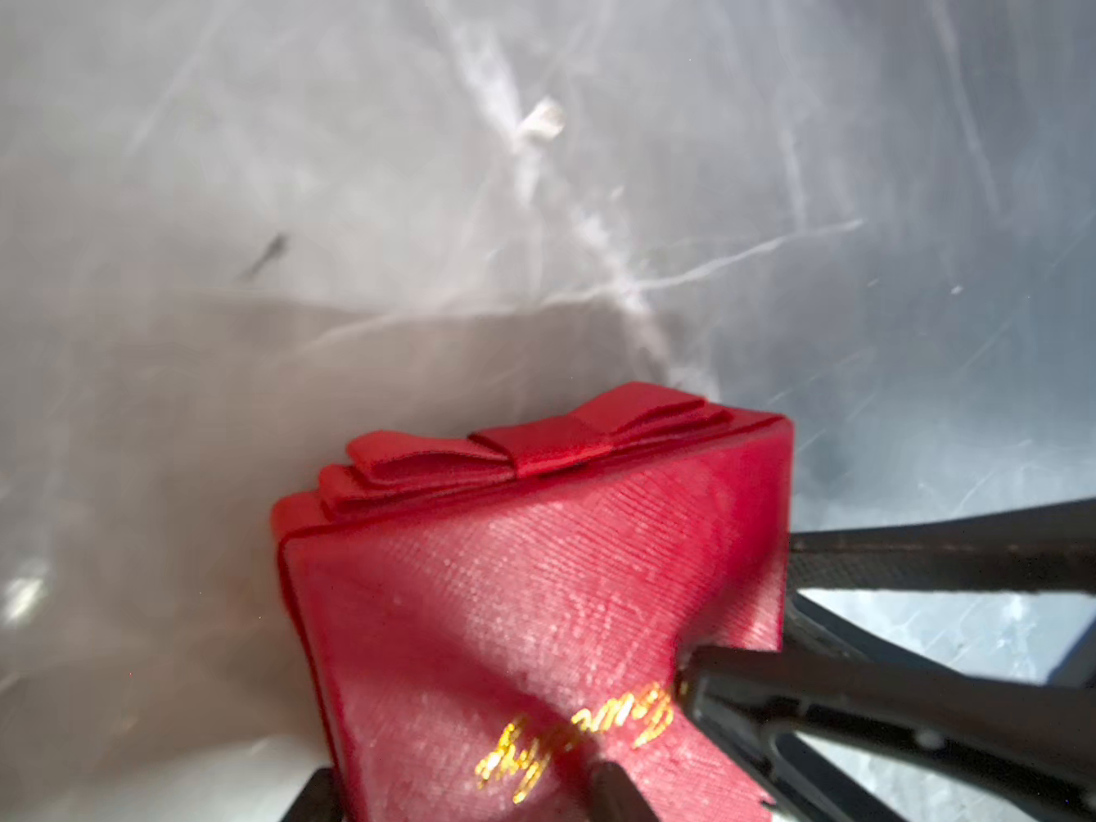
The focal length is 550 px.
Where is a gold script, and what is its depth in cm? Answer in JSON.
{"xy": [643, 707], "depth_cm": 9.5}
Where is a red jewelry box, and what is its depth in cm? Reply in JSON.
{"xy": [507, 571], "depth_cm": 7.8}
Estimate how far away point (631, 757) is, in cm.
9.7
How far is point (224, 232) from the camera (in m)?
0.086
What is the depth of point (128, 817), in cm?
10.2
